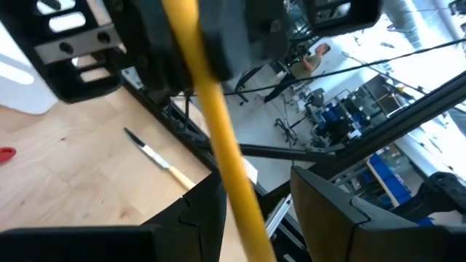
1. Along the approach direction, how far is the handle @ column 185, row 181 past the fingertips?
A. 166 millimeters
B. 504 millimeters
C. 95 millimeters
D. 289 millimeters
D
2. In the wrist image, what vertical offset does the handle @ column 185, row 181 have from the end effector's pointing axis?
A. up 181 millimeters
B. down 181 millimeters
B
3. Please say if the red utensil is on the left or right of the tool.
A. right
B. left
B
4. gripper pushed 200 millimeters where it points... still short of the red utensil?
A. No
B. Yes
A
